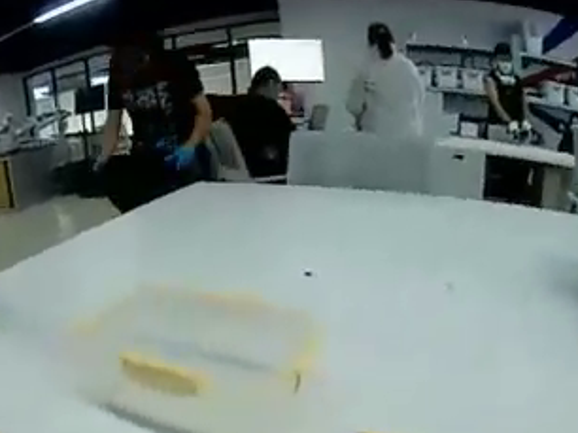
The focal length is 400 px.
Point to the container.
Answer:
(199, 362)

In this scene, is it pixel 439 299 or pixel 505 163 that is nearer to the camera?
pixel 439 299

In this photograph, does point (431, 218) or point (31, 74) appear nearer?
point (431, 218)

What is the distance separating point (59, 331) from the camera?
0.396 metres

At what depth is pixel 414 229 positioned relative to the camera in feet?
2.605

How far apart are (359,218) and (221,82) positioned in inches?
192.41

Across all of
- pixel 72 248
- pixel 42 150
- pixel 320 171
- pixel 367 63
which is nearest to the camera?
pixel 72 248

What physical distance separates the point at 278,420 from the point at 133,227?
2.048 ft

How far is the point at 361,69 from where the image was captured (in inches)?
95.30

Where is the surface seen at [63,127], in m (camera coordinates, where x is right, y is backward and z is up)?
(-3.035, -4.770, 1.305)

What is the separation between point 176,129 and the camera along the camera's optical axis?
161.4 centimetres

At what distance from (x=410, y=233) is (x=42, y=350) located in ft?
2.181

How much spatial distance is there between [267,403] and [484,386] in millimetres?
213

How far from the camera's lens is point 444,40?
4278 millimetres

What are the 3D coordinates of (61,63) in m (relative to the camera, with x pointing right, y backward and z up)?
(-3.168, -4.853, 2.366)

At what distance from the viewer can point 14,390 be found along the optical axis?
0.285 meters

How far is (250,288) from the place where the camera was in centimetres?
53.3

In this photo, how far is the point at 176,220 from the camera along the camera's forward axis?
2.790 feet
